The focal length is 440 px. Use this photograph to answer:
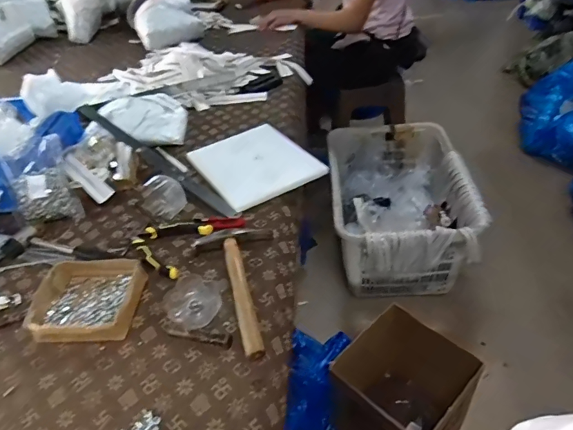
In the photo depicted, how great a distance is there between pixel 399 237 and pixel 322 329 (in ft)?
1.51

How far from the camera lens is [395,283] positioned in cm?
146.3

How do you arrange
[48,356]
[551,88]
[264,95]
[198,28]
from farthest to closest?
[551,88]
[198,28]
[264,95]
[48,356]

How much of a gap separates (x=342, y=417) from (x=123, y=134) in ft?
2.79

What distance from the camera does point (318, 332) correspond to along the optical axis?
1.53m

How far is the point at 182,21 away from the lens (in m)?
1.39

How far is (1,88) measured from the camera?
1.41 m

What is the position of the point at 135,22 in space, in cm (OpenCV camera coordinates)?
(-48.5, -61.8, 142.9)

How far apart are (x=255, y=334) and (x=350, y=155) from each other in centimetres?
121.4

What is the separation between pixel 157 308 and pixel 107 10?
146.3cm

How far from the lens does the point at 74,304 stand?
26.16 inches

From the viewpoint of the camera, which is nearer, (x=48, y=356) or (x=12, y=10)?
(x=48, y=356)

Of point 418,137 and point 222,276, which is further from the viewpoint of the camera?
point 418,137

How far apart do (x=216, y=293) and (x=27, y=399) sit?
26.7cm

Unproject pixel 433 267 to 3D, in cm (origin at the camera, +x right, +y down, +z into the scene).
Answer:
(46.8, 16.5, 141.2)

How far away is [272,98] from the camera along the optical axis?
1103 millimetres

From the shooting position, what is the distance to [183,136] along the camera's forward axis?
3.343ft

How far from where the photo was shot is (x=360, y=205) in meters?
1.66

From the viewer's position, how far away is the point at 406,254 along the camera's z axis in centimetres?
134.1

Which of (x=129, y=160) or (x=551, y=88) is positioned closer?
(x=129, y=160)

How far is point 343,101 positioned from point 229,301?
130.9cm

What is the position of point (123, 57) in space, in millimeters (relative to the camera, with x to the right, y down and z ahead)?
(-513, -494, 1399)

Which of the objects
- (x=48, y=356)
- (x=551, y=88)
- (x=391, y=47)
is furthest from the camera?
(x=551, y=88)
